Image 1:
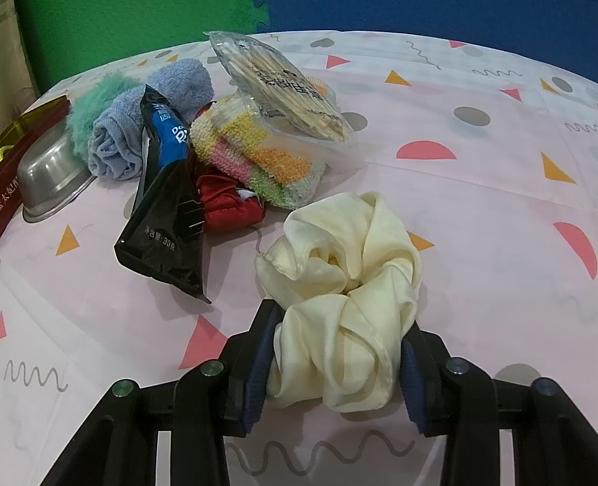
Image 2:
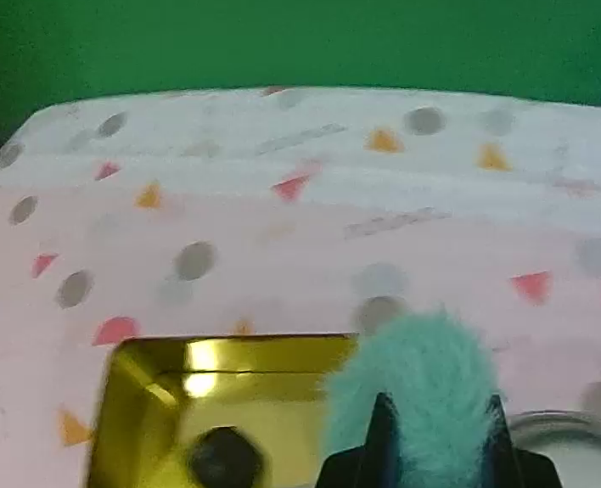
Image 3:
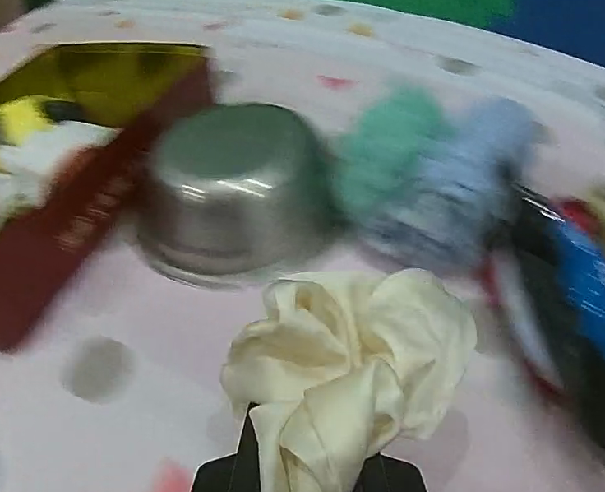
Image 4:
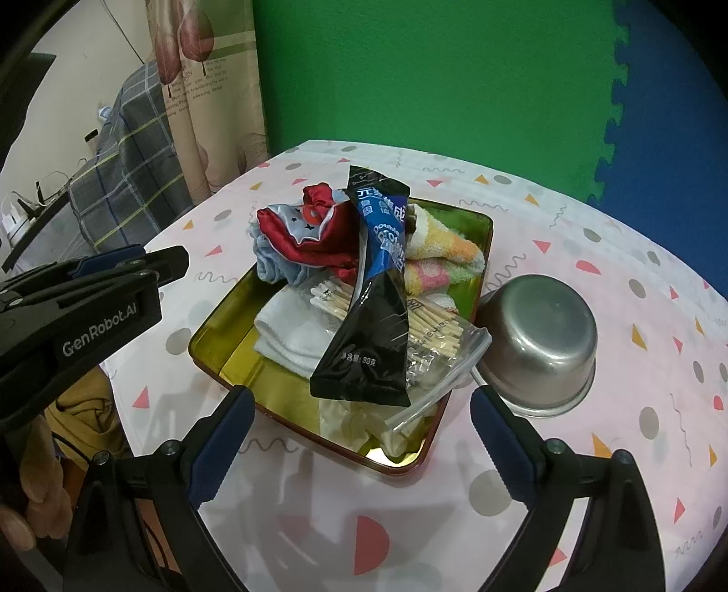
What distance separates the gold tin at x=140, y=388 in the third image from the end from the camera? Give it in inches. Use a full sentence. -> The image puts the gold tin at x=140, y=388 in the third image from the end at a depth of 11.6 inches.
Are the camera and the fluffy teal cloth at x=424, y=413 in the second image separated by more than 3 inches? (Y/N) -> Y
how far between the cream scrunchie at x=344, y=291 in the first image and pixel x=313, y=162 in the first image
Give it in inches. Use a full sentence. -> The 3D distance between the cream scrunchie at x=344, y=291 in the first image and pixel x=313, y=162 in the first image comes to 2.9 inches.
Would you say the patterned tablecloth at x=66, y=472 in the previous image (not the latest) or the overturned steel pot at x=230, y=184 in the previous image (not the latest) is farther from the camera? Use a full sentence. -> Between the patterned tablecloth at x=66, y=472 in the previous image (not the latest) and the overturned steel pot at x=230, y=184 in the previous image (not the latest), the object deeper in the scene is the overturned steel pot.
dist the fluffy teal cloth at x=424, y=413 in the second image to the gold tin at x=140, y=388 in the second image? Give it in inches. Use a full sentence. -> The real-world distance between the fluffy teal cloth at x=424, y=413 in the second image and the gold tin at x=140, y=388 in the second image is approximately 8.9 inches.
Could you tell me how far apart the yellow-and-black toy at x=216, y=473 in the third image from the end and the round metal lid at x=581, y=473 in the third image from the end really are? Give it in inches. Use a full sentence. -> A straight line from the yellow-and-black toy at x=216, y=473 in the third image from the end to the round metal lid at x=581, y=473 in the third image from the end would be 7.0 inches long.
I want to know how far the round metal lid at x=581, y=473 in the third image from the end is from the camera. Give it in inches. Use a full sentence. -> By my estimate, the round metal lid at x=581, y=473 in the third image from the end is 7.4 inches from the camera.
